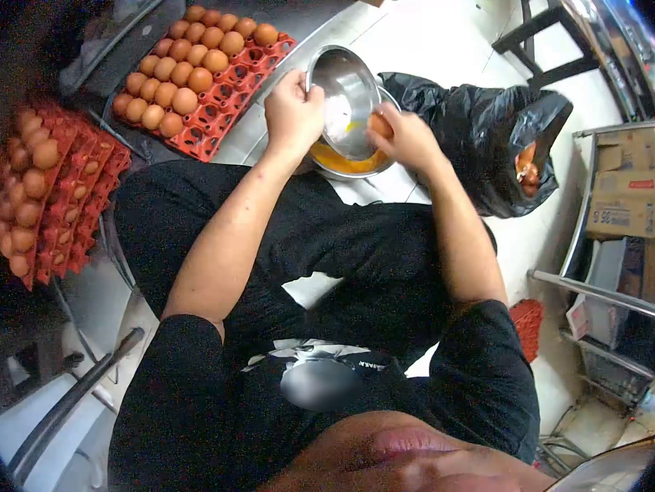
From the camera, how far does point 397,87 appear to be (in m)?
0.550

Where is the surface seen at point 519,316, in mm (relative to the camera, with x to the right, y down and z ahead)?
(682, 248, 683)

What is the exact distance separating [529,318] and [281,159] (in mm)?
955

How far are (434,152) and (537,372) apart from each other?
1.053m

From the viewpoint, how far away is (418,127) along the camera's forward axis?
1.242ft

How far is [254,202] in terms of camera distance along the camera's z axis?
0.299m

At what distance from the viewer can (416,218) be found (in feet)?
1.557

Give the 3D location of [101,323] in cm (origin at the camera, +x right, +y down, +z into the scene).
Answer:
(-92.9, 31.6, 68.5)

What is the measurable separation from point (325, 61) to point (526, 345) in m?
1.093

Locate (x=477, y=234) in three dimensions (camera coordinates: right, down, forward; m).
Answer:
(0.249, -0.020, 0.368)

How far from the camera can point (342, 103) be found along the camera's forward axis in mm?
451

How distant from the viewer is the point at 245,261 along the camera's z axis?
13.17 inches

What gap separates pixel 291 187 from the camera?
1.652 ft

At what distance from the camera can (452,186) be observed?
37.9 cm

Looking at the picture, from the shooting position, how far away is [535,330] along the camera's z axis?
2.249 feet
